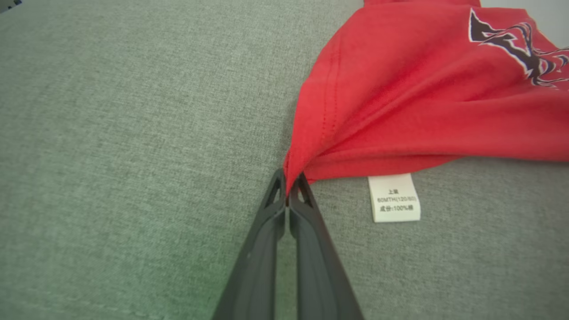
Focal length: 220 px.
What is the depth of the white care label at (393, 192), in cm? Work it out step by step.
Physical span ≈ 2.4 cm
Endpoints: (392, 175), (396, 221)
Span in the image = √((396 - 392)² + (221 - 175)²) = 46 px
Distance from the camera = focal length · physical span / span in the image = 220 · 2.4 / 46 = 11.5 cm
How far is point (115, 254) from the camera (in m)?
0.089
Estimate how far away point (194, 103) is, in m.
0.121
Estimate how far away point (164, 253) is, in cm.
9.3
